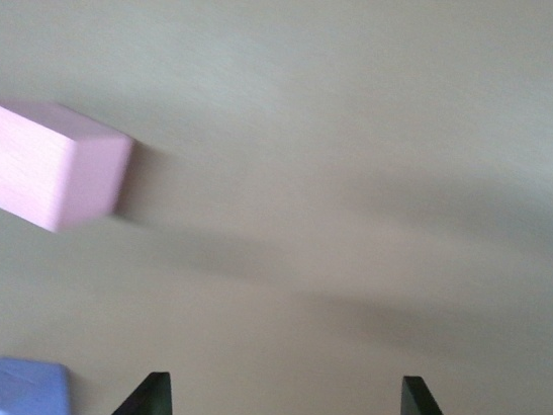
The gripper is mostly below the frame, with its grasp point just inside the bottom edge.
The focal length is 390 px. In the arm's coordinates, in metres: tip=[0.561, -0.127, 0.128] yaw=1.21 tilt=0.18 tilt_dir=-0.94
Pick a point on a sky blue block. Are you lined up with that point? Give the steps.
Sky blue block: at (26, 392)
Where the gripper would land: (314, 289)
Gap right in the image: about -0.222 m
Gap up in the image: about -0.076 m
Image right, in the arm's axes = (cos(yaw), sin(yaw)) = (cos(1.21), sin(1.21)) = (0.353, 0.936)
Image up, in the arm's axes = (-sin(yaw), cos(yaw)) = (-0.936, 0.353)
Move = gap right * image right + gap up * image up = -0.222 * (0.353, 0.936) + (-0.076) * (-0.936, 0.353) = (-0.007, -0.235) m
Goal = tip + move = (0.561, -0.127) + (-0.007, -0.235) = (0.554, -0.362) m
Length of the move = sqrt((-0.007)^2 + (-0.235)^2) = 0.235 m
Lined up (within 0.02 m)? 0.235 >= 0.02, so no
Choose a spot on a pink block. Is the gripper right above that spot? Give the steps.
Pink block: at (56, 162)
Where the gripper would land: (314, 289)
Gap right in the image: about -0.140 m
Gap up in the image: about 0.097 m
Image right, in the arm's axes = (cos(yaw), sin(yaw)) = (cos(1.21), sin(1.21)) = (0.353, 0.936)
Image up, in the arm's axes = (-sin(yaw), cos(yaw)) = (-0.936, 0.353)
Move = gap right * image right + gap up * image up = -0.140 * (0.353, 0.936) + 0.097 * (-0.936, 0.353) = (-0.140, -0.097) m
Goal = tip + move = (0.561, -0.127) + (-0.140, -0.097) = (0.421, -0.224) m
Length of the move = sqrt((-0.140)^2 + (-0.097)^2) = 0.170 m
Lined up (within 0.02 m)? 0.170 >= 0.02, so no
